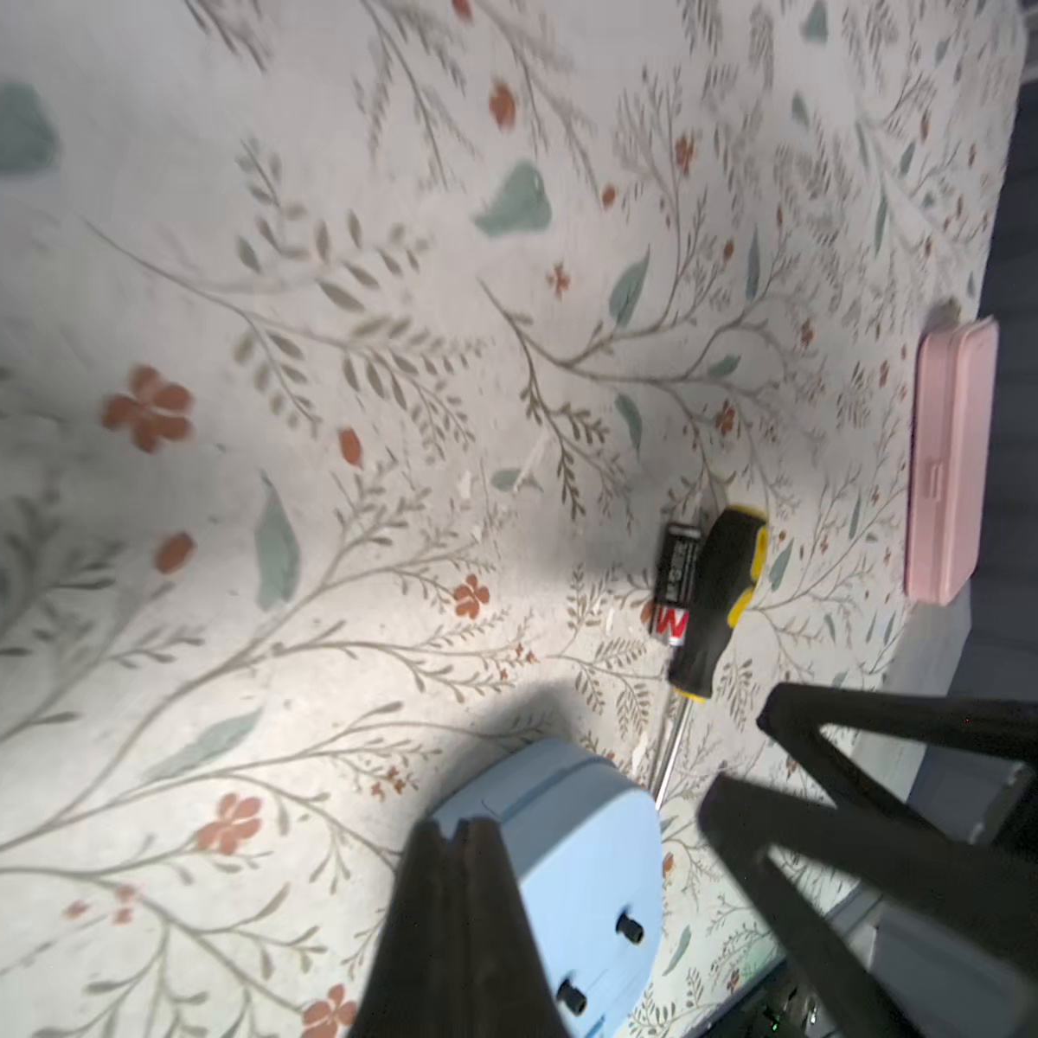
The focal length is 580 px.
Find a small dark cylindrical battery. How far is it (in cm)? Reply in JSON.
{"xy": [681, 542], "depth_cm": 23.7}
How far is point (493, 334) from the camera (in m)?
0.174
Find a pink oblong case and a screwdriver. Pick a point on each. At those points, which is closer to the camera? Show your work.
Pink oblong case: at (957, 355), depth ≈ 39.8 cm
Screwdriver: at (733, 553), depth ≈ 24.4 cm
Compare the depths: 24.4 < 39.8
Answer: screwdriver
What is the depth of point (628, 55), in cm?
19.5
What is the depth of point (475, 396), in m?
0.173
